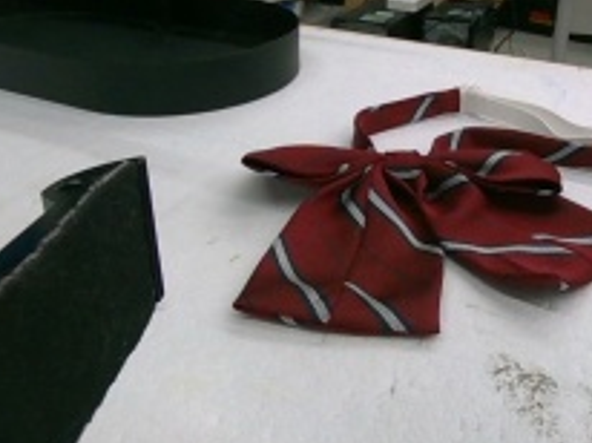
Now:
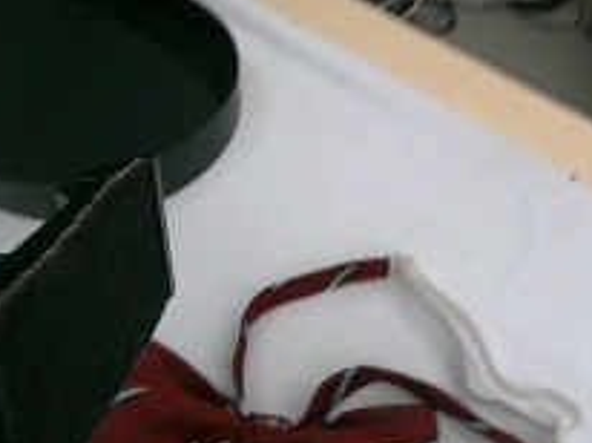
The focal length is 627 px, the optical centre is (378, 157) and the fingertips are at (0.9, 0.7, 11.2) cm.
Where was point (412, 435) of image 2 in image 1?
[523, 153]
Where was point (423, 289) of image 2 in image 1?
[495, 99]
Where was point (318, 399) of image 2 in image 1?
[438, 143]
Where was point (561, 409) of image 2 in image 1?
out of view
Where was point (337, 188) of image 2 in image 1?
[396, 83]
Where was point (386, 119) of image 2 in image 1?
[418, 59]
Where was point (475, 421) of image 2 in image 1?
[569, 145]
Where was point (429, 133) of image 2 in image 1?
[456, 59]
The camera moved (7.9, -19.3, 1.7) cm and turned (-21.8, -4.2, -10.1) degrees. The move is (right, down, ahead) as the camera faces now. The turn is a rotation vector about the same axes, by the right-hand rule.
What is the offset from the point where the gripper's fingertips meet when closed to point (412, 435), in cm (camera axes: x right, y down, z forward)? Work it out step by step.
Match in image 1: (523, 153)
Lens distortion: small
Corrected for the turn = (523, 153) rotated by (21.8, 4.2, 10.1) degrees = (606, -66)
Disparity in y = -66 - 435 = -501 px
Pixels from centre = -66 - 157 = -223 px
Depth = (focal length * move down - pixels from centre * move ahead) / disparity = (627 * (-19.3) - (-223) * 1.7) / (-501) = (-12101.1 - (-379.1)) / (-501) = -11722 / (-501) = 23.4 cm
Right of the camera = (x - centre x) * depth / focal length = (412 - 378) * 23.4 / 627 = 1.3 cm
Down from the camera = (y - centre y) * depth / focal length = (435 - 157) * 23.4 / 627 = 10.4 cm
Offset = (right, down, depth) - fingertips = (1.3, 10.4, 23.4) - (0.9, 0.7, 11.2) = (0.4, 9.7, 12.2) cm
Between the fingers? no
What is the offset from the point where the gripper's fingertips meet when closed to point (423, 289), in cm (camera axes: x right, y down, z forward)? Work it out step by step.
Match in image 1: (495, 99)
Lens distortion: small
Corrected for the turn = (495, 99) rotated by (21.8, 4.2, 10.1) degrees = (592, -136)
Disparity in y = -136 - 289 = -425 px
Pixels from centre = -136 - 157 = -293 px
Depth = (focal length * move down - pixels from centre * move ahead) / disparity = (627 * (-19.3) - (-293) * 1.7) / (-425) = (-12101.1 - (-498.1)) / (-425) = -11603 / (-425) = 27.3 cm
Right of the camera = (x - centre x) * depth / focal length = (423 - 378) * 27.3 / 627 = 2.0 cm
Down from the camera = (y - centre y) * depth / focal length = (289 - 157) * 27.3 / 627 = 5.7 cm
Offset = (right, down, depth) - fingertips = (2.0, 5.7, 27.3) - (0.9, 0.7, 11.2) = (1.1, 5.0, 16.1) cm
Between the fingers? no
